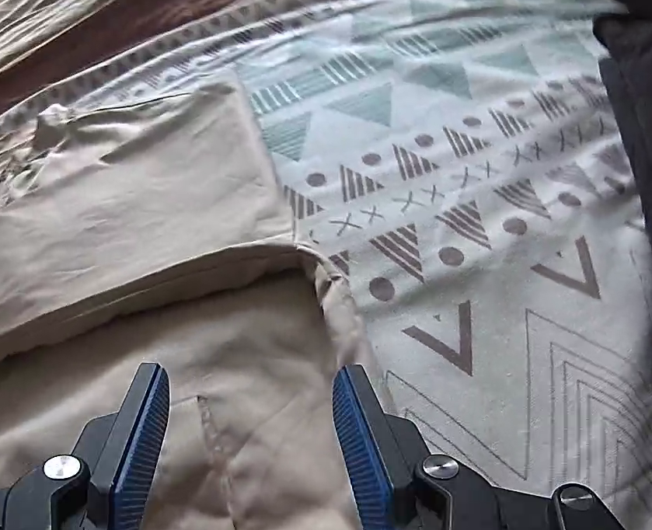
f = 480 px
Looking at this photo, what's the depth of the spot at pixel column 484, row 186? 0.373 meters
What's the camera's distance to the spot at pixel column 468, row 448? 0.220 meters
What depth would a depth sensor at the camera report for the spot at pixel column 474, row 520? 0.067 meters
